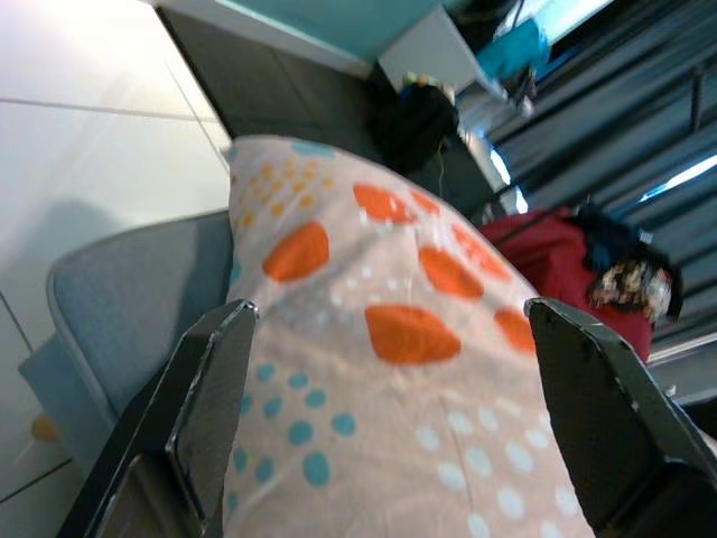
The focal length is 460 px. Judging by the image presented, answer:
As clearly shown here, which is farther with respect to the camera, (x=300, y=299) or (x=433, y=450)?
(x=300, y=299)

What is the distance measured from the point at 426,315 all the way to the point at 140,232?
0.932 feet

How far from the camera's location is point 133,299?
0.380m

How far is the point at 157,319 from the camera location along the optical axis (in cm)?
38.1

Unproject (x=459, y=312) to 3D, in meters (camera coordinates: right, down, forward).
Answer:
(0.082, 0.036, 0.364)

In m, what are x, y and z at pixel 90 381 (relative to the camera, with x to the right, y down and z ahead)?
(-0.199, 0.086, 0.343)

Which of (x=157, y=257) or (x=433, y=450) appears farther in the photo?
(x=157, y=257)

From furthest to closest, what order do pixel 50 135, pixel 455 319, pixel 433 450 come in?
pixel 50 135
pixel 455 319
pixel 433 450

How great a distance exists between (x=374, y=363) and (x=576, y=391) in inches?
8.72

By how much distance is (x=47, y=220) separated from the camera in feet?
2.602

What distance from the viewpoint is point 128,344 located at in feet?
1.172

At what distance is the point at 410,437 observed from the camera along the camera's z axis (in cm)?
24.4

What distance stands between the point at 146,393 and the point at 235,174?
48.6cm

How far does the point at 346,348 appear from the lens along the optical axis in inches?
12.71

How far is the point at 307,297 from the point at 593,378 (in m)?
0.295

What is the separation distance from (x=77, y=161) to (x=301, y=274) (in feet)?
2.392

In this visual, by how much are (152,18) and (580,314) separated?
4.828ft

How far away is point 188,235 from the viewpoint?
1.502ft

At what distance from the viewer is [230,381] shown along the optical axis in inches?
3.62

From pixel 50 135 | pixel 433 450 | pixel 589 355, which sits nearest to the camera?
pixel 589 355

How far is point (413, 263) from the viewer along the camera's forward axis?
41.2 centimetres

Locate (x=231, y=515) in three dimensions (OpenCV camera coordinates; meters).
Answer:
(-0.066, 0.131, 0.241)

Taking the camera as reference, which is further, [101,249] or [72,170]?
[72,170]
